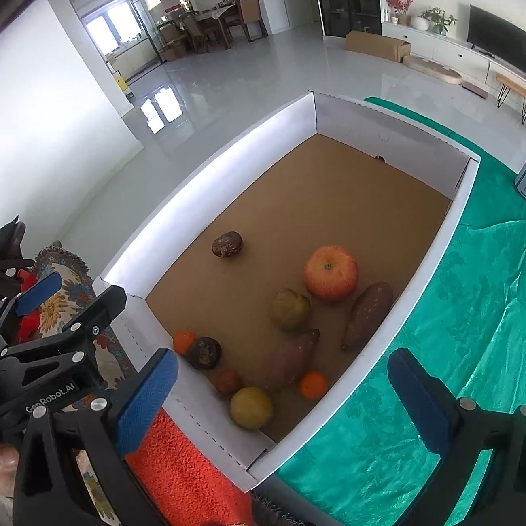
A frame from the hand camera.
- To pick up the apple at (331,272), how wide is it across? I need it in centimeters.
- 6.7 cm
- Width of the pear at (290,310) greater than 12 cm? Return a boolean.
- false
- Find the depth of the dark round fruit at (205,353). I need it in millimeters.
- 307 mm
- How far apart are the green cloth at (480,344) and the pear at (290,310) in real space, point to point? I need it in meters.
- 0.273 m
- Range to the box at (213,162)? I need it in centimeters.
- 34.3 cm
